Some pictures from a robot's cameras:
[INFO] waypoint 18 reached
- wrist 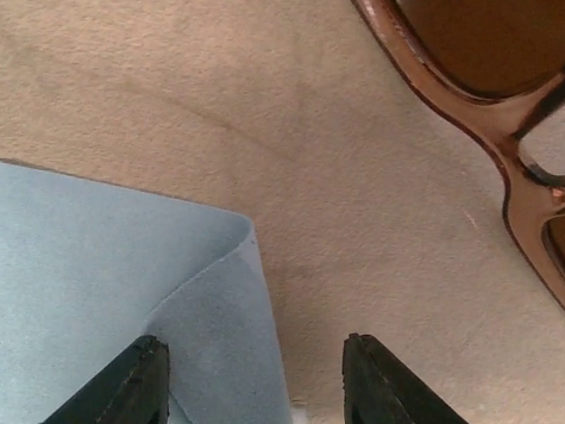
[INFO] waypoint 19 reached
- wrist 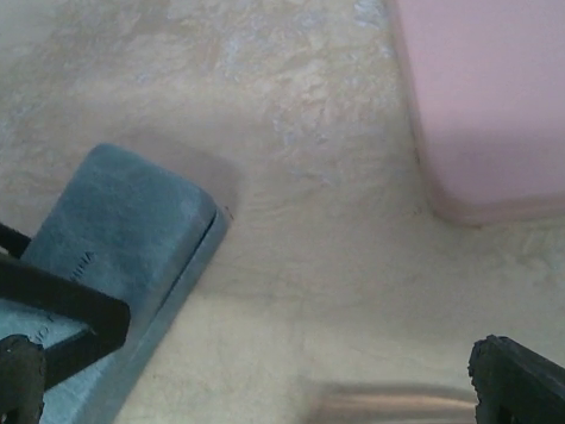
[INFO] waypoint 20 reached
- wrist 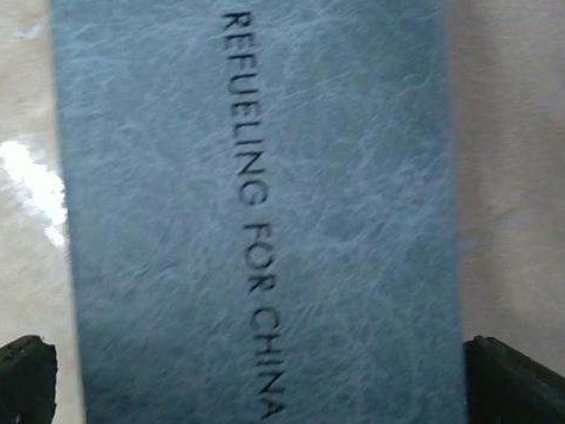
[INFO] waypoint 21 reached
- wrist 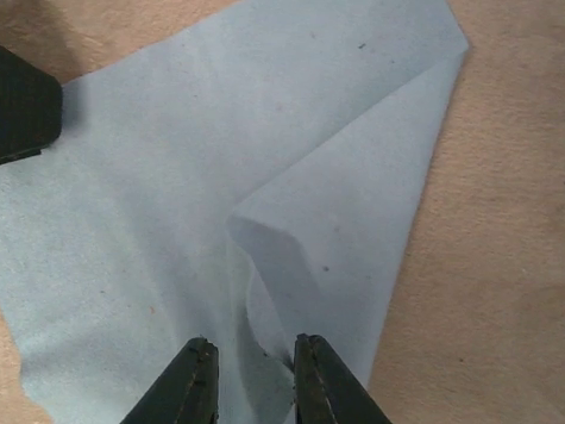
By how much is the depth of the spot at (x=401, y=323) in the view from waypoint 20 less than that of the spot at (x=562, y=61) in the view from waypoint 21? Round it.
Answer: 3 centimeters.
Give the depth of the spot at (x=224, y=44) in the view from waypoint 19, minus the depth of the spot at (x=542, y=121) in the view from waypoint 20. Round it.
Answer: 15 centimeters.
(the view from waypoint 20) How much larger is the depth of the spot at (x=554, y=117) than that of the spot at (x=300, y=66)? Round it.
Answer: Around 3 centimeters.
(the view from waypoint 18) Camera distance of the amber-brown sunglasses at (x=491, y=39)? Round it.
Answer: Around 7 centimeters.
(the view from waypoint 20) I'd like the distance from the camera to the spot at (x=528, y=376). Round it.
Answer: Around 8 centimeters.
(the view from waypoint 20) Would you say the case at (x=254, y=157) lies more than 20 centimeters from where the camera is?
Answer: No.
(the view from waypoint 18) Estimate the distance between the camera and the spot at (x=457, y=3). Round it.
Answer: Around 7 centimeters.
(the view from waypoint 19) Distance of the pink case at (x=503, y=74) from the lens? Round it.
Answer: Around 18 centimeters.
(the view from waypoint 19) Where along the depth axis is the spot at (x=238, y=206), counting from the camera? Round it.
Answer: Around 22 centimeters.
